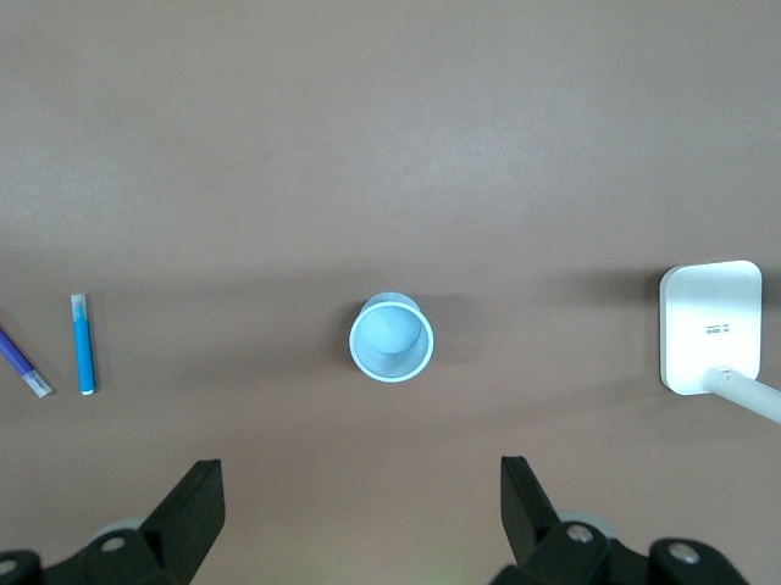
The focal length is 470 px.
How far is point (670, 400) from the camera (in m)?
0.622
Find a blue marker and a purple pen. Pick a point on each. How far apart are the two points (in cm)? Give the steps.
Blue marker: at (82, 344), depth ≈ 59.7 cm
Purple pen: at (22, 362), depth ≈ 60.2 cm
Difference across the image ≈ 8.5 cm
Depth difference = 60.2 − 59.7 = 0.5 cm
Straight-line distance = √(difference across the image² + depth difference²) = √(8.5² + 0.5²) = 8.5 cm
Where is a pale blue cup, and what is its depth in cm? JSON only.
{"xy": [391, 336], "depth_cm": 59.4}
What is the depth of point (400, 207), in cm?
57.7
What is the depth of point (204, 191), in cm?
57.3
